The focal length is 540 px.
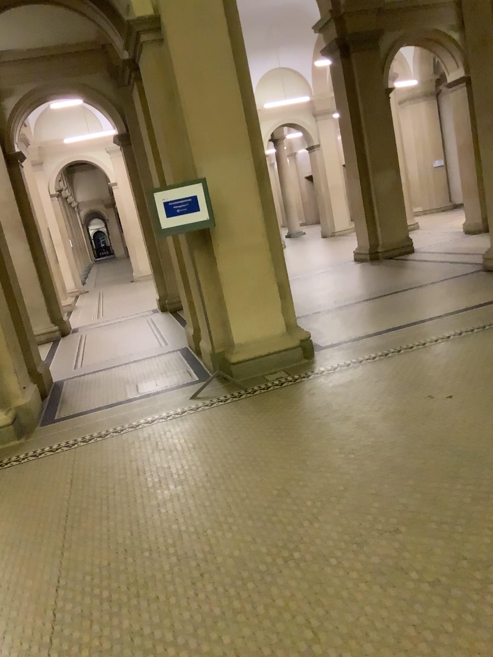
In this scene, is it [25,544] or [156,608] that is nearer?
[156,608]

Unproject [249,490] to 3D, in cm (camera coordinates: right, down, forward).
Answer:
(2, 92, 297)

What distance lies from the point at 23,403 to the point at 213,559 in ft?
9.84

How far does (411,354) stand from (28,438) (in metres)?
3.29

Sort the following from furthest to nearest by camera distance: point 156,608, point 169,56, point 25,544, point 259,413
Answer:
1. point 169,56
2. point 259,413
3. point 25,544
4. point 156,608

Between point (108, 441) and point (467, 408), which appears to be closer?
point (467, 408)

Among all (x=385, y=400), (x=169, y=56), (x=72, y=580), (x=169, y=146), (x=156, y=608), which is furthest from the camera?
(x=169, y=146)

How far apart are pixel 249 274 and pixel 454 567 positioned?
3.29m

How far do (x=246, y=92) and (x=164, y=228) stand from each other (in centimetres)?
146

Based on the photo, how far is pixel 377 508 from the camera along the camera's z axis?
2.55 m

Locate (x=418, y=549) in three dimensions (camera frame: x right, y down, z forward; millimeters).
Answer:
(703, 925, 2211)

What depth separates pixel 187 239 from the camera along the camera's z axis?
4.92m

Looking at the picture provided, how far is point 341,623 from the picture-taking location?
6.30ft

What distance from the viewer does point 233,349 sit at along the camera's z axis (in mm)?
4949

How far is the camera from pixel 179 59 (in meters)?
4.59

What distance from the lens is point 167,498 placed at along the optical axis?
10.1ft

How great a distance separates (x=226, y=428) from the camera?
3.92 meters

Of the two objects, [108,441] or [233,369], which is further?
[233,369]

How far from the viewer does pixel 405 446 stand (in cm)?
307

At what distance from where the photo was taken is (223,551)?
2465 millimetres

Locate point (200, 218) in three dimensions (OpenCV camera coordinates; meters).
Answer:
(-0.38, -0.88, 4.63)

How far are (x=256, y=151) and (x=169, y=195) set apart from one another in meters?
0.95

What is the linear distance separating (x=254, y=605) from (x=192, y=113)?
3.92 metres
